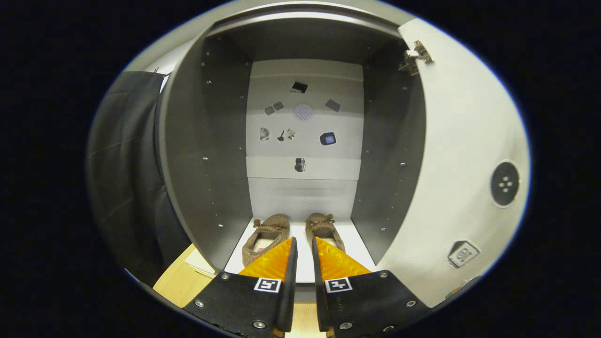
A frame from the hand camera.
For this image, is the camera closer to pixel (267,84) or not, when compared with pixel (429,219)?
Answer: no
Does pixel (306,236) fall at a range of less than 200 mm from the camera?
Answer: no
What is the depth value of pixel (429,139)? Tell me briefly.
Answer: Pixel (429,139) appears at a camera distance of 158 mm.
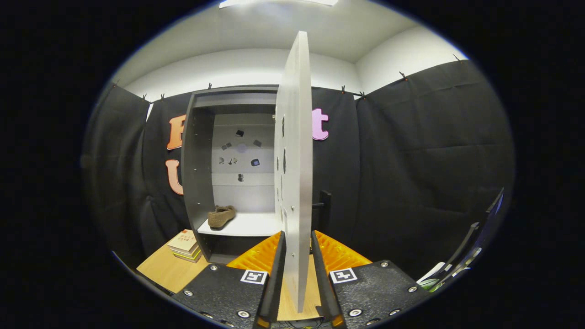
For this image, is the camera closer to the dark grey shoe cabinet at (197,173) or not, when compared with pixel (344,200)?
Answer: yes
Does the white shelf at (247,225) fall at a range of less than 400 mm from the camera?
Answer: no
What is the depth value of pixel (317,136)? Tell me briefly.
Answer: Pixel (317,136) appears at a camera distance of 1079 mm.
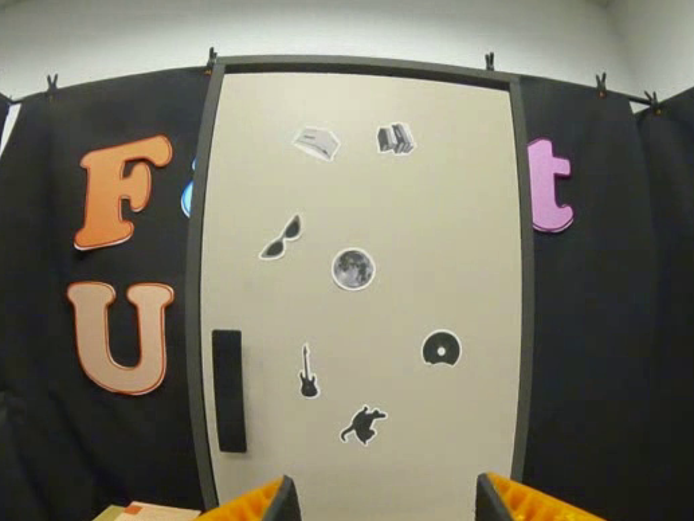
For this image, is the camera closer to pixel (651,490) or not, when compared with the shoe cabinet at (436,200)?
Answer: no
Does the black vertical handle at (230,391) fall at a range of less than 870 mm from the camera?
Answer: yes
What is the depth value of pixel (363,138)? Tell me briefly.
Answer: Pixel (363,138) appears at a camera distance of 495 mm.
